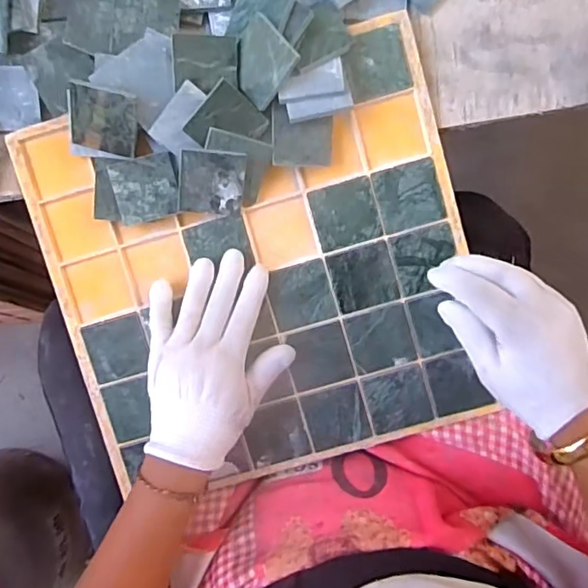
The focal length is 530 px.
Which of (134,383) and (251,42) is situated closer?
(251,42)

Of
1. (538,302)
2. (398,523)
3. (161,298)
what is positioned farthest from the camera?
(161,298)

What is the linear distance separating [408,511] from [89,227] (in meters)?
0.341

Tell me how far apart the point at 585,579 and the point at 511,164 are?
71.4cm

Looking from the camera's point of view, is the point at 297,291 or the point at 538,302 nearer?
the point at 538,302

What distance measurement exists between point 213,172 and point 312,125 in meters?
0.085

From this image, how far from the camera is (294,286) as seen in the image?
1.435 ft

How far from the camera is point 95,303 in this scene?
17.73 inches

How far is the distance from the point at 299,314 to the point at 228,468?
0.144m

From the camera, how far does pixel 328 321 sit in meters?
0.439

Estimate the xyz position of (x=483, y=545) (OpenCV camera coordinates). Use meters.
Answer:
(0.138, 0.182, 0.393)

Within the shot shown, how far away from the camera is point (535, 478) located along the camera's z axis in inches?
17.02

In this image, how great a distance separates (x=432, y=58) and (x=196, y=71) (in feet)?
0.615

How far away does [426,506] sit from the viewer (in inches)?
15.77

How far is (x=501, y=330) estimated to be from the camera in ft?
1.098

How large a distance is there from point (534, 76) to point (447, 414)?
0.279 m

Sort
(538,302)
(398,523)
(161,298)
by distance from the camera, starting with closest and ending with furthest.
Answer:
1. (538,302)
2. (398,523)
3. (161,298)

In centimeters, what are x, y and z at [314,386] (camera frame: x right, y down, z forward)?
(1.7, 7.7, 44.6)

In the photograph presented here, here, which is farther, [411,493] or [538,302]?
[411,493]

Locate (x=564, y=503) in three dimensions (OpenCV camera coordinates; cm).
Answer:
(21.7, 16.8, 43.2)

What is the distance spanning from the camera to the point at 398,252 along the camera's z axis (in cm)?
43.0

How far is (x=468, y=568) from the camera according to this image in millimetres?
381

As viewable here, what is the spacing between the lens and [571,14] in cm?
41.8
